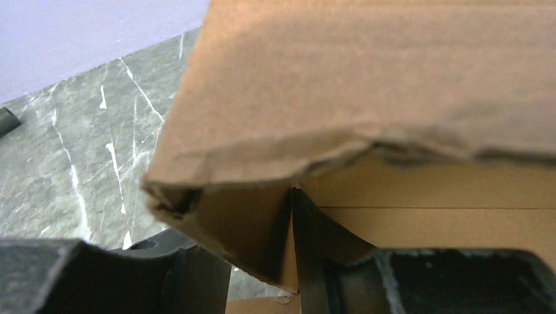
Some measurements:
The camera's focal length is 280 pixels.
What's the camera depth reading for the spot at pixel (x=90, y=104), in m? It's roughly 0.336m from the lens.
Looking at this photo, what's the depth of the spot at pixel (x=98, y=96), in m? 0.343m.
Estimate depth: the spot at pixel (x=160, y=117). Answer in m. It's roughly 0.305m from the lens.
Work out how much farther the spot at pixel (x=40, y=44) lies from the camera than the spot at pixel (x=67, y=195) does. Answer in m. Just about 0.083m.
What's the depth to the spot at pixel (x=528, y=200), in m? That's 0.180m.
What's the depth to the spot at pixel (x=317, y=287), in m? Close to 0.064m.
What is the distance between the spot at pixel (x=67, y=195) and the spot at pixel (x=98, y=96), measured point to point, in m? Roughly 0.140m in a straight line.
